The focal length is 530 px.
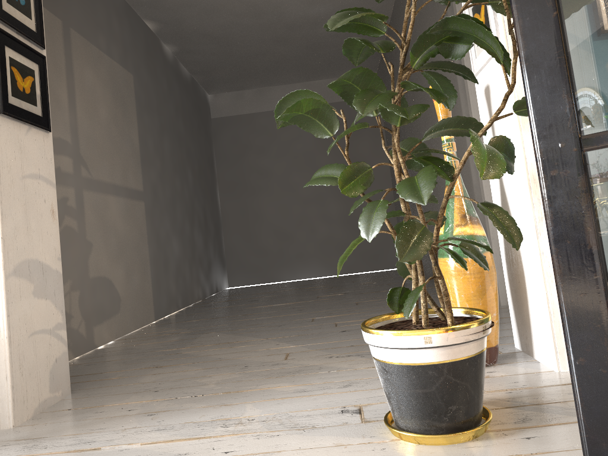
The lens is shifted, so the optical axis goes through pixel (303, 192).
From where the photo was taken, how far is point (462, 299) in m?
1.98

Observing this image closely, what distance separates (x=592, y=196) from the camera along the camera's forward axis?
0.92 meters

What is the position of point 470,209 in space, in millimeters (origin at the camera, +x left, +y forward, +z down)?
(-645, 2036, 69)

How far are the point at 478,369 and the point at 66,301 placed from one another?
268cm

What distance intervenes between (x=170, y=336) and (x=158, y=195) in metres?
1.89

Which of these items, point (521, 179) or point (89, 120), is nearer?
point (521, 179)

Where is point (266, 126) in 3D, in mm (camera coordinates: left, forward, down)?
(573, 8111, -1018)

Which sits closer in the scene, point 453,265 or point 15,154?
point 453,265

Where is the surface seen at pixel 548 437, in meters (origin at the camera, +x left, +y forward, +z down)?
(-0.60, 1.30, 0.61)

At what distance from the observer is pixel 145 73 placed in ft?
17.2

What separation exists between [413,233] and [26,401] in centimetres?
164

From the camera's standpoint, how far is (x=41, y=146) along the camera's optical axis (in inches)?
91.9

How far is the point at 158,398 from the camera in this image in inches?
81.7

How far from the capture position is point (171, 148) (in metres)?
5.84

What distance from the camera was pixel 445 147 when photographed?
210 centimetres

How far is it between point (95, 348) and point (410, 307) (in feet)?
9.28

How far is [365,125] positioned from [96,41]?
3381 millimetres

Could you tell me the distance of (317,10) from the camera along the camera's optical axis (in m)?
5.65

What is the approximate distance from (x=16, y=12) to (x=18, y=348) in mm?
1390

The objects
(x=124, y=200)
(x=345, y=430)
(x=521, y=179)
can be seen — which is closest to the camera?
(x=345, y=430)

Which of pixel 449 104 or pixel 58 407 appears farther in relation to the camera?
pixel 58 407

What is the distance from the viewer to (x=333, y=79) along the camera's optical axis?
8.12m

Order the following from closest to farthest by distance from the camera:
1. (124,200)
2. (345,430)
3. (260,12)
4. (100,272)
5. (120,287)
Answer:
(345,430), (100,272), (120,287), (124,200), (260,12)
